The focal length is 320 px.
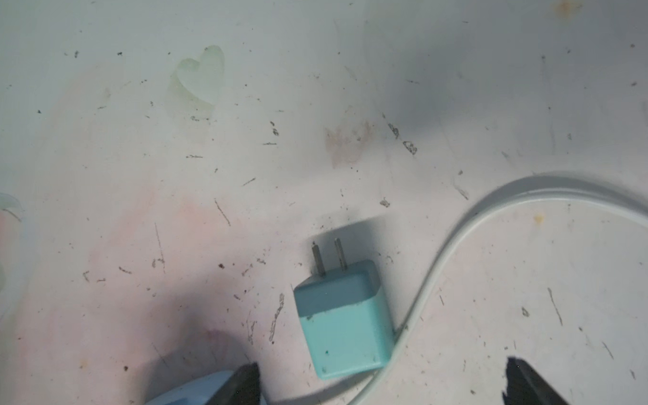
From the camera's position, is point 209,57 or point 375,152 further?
point 209,57

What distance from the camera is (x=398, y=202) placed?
173 millimetres

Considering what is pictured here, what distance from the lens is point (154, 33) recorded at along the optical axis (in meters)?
0.224

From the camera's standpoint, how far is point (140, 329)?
9.10 inches

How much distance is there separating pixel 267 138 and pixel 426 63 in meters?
0.100

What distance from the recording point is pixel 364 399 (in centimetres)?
17.4

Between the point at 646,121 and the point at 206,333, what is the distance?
26.5 cm

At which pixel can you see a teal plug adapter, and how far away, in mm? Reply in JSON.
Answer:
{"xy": [344, 322], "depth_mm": 158}

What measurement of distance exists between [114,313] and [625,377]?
0.299m

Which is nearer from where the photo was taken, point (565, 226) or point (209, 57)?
point (565, 226)

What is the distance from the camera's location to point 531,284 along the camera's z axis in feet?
0.492

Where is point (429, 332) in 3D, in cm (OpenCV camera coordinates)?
(5.8, 6.5, 16.9)

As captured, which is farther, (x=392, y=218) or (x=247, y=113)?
(x=247, y=113)

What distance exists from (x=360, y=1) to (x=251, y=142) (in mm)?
99

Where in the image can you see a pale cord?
(458, 242)

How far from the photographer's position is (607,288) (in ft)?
0.452

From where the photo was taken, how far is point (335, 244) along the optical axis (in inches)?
7.25

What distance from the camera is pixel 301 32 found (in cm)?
19.0

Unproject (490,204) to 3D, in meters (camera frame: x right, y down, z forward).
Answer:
(0.087, 0.001, 0.156)
